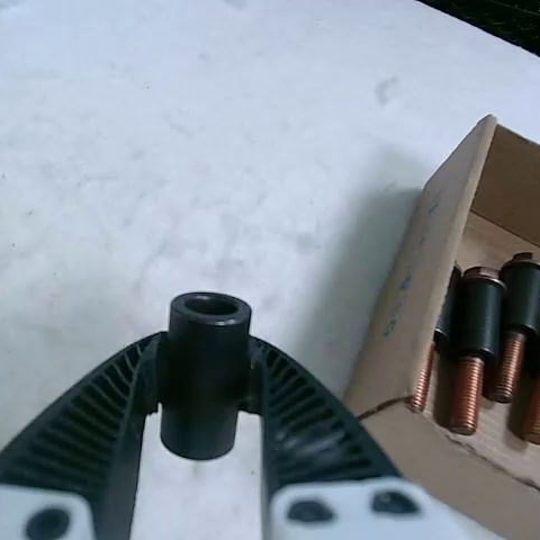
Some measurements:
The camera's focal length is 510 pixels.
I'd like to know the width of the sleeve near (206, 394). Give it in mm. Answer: 20 millimeters
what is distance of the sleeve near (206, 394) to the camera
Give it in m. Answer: 0.121 meters
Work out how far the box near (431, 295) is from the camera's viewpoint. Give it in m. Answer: 0.174 meters
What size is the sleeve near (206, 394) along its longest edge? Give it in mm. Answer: 42 millimeters
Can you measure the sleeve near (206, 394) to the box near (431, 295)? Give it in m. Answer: 0.095 meters
